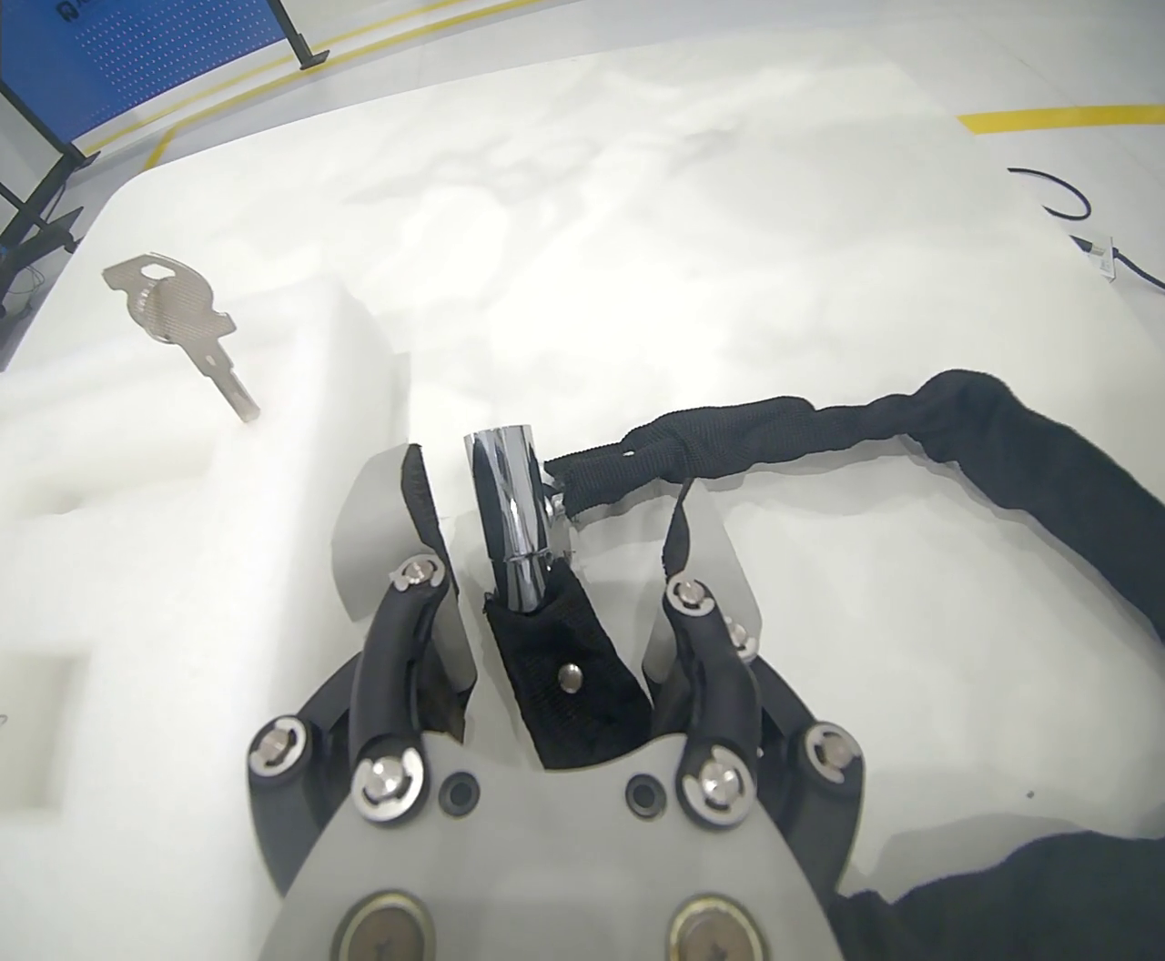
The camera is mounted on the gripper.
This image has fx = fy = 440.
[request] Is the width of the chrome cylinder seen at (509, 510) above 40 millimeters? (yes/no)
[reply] no
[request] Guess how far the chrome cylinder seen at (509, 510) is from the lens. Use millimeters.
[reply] 110 millimeters
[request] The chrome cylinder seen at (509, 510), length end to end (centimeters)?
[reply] 4.7 centimeters
